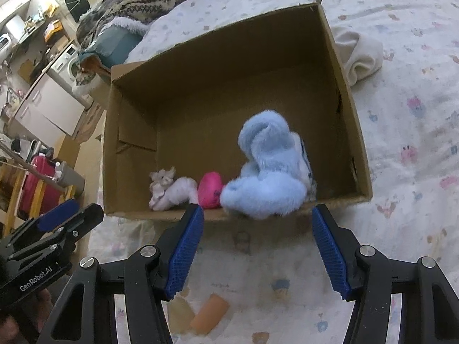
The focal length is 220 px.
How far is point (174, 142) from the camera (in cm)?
31.6
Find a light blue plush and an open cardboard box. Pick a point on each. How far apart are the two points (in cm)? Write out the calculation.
Light blue plush: pixel (266, 173), depth ~ 15.7 cm
Open cardboard box: pixel (225, 55), depth ~ 24.1 cm
Gap in the image plane ~ 13.9 cm
Depth gap = 24.1 - 15.7 = 8.4 cm
Distance = sqrt(gap in the image plane**2 + depth gap**2) = sqrt(13.9**2 + 8.4**2) = 16.2 cm
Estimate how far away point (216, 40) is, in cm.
21.2
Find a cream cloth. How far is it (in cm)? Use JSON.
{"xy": [359, 52], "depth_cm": 24.7}
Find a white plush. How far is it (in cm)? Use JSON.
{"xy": [171, 188], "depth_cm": 26.7}
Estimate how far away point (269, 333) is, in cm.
16.2
